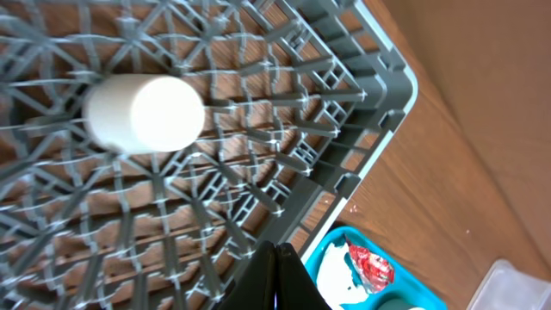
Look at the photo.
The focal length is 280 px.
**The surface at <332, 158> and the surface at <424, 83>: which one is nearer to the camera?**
surface at <332, 158>

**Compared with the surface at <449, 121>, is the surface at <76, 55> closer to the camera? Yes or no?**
yes

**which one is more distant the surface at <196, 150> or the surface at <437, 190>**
surface at <437, 190>

